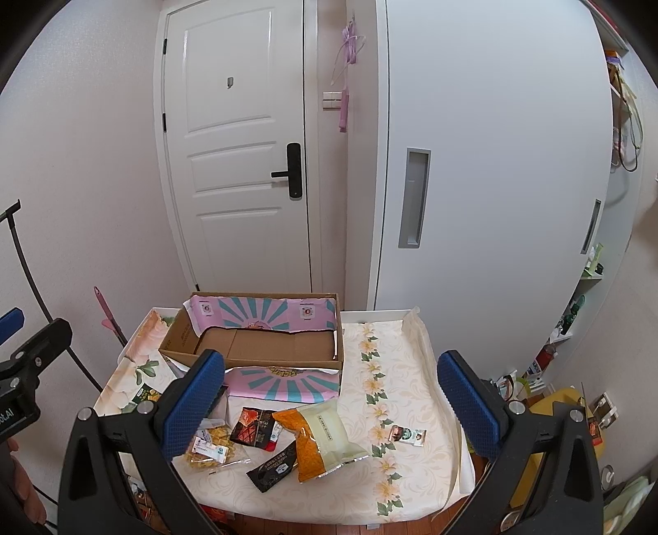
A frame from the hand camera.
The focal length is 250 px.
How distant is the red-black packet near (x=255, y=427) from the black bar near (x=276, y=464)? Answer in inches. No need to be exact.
3 inches
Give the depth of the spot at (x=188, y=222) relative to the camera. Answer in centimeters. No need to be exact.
119 centimeters
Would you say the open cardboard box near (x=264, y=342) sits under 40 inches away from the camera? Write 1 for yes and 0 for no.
1
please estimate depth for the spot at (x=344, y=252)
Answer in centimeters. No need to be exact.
135 centimeters
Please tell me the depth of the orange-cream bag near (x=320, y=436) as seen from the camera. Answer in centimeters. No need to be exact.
29 centimeters
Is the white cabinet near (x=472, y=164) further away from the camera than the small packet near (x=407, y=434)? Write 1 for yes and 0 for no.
1
